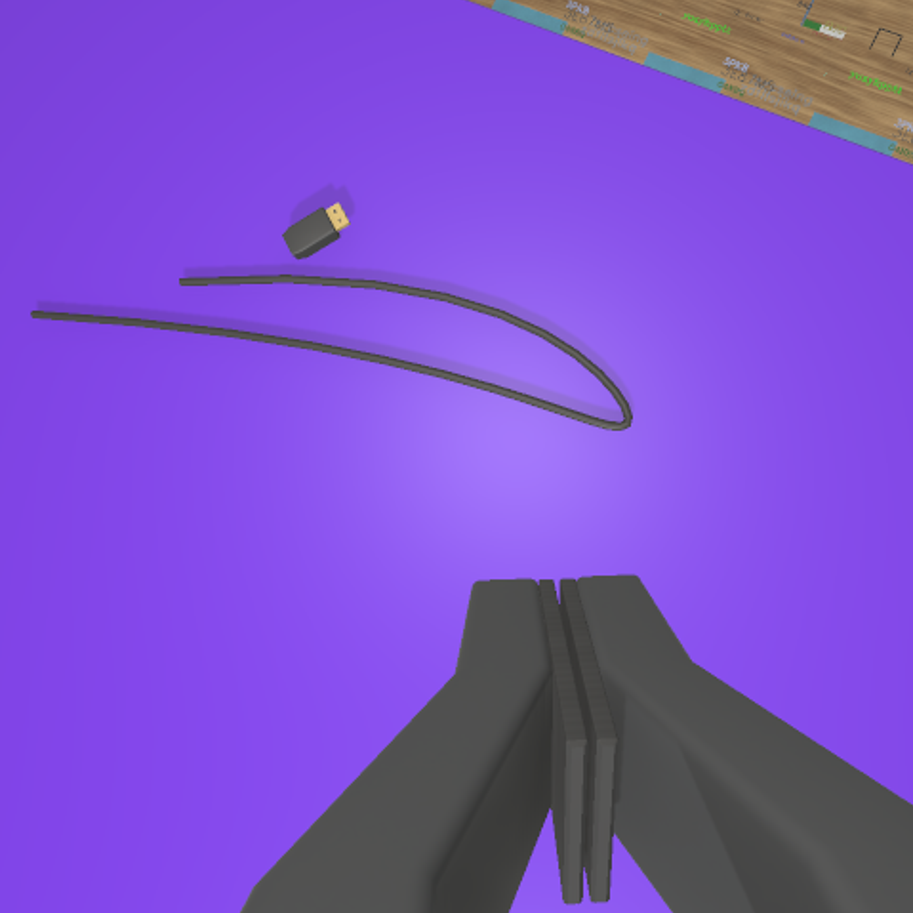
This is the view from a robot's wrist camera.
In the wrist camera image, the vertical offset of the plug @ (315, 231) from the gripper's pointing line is 49 mm up.
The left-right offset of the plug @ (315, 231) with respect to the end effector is 103 mm left.
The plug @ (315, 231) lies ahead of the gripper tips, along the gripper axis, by 338 mm.
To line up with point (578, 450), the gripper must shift right.
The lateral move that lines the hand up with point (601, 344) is 57 mm right.
